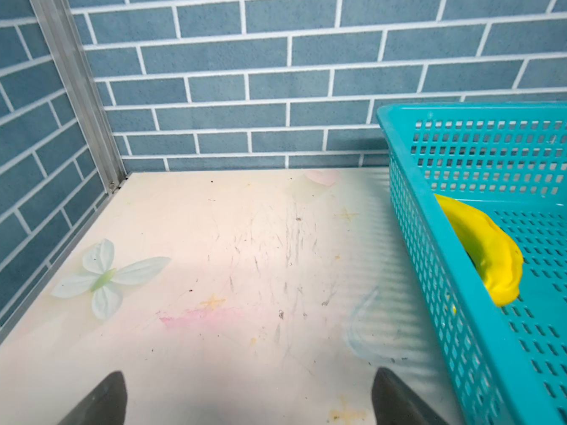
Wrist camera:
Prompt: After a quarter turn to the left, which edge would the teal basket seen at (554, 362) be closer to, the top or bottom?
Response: top

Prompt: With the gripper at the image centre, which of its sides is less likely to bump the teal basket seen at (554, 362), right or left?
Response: left

